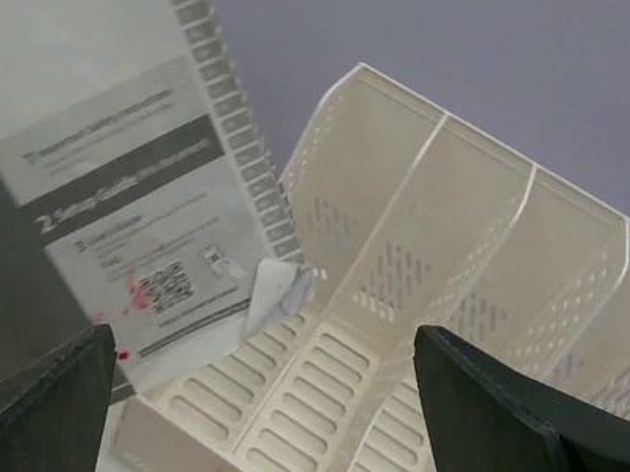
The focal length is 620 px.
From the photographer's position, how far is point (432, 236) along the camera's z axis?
0.540 m

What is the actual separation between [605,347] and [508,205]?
0.133 meters

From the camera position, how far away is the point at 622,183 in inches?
22.76

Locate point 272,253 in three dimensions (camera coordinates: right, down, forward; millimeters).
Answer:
(-19, 8, 273)

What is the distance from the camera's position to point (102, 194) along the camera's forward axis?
0.234 metres

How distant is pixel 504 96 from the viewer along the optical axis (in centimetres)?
57.0

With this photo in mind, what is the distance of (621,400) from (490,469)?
0.435 meters

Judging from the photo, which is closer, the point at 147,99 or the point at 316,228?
the point at 147,99

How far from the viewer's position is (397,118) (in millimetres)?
511

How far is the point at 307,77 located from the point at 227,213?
391 millimetres

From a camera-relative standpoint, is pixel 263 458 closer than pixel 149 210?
No

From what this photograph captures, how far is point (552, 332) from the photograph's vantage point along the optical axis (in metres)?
0.492

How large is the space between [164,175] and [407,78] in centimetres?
39.7

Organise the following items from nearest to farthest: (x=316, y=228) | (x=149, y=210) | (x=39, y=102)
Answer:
(x=39, y=102) → (x=149, y=210) → (x=316, y=228)

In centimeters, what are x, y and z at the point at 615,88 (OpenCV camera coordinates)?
(25.4, -12.6, 54.0)

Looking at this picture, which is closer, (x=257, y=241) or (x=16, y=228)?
(x=16, y=228)

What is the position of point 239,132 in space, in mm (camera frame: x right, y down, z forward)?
(-31, -42, 248)

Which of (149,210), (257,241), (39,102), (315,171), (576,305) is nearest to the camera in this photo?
(39,102)

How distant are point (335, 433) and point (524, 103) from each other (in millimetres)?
345

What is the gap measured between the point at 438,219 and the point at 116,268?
340 mm

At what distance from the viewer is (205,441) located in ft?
1.371

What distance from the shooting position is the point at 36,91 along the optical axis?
0.211 m

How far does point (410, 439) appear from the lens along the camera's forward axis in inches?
23.36
